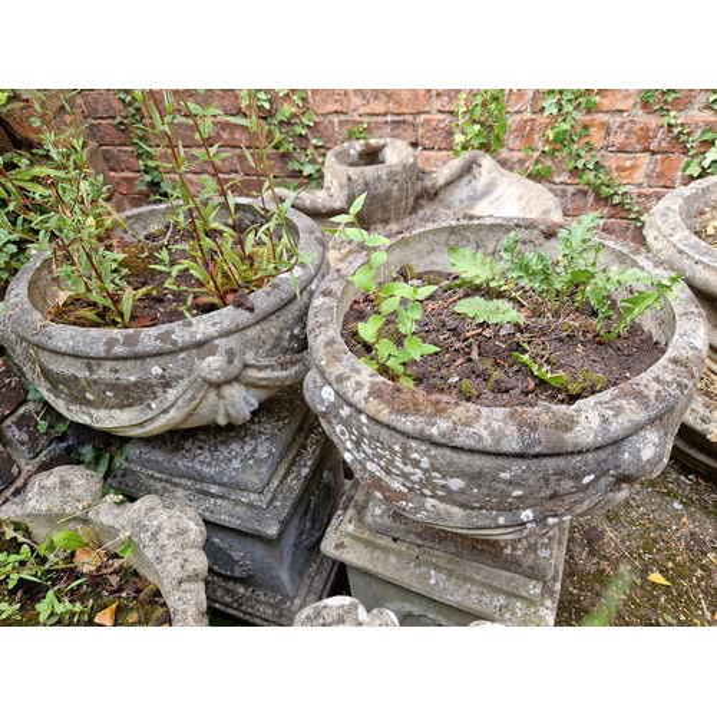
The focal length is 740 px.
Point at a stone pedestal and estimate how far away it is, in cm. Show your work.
Location: (445, 567)
Edge pixels: (321, 544), (557, 592)
Span in the image = √((557 − 321)² + (592 − 544)²) = 241 px
Real span ≈ 38.9 cm
Distance = focal length × real span ÷ span in the image = 740 × 38.9 ÷ 241 = 119.4 cm
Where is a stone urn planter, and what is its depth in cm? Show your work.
Location: (499, 442)
Edge pixels: (310, 405), (683, 413)
Span in the image = √((683 − 310)² + (413 − 405)²) = 373 px
Real span ≈ 47.7 cm
Distance = focal length × real span ÷ span in the image = 740 × 47.7 ÷ 373 = 94.6 cm
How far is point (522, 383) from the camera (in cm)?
104.5
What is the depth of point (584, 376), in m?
1.036
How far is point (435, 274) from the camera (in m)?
1.309
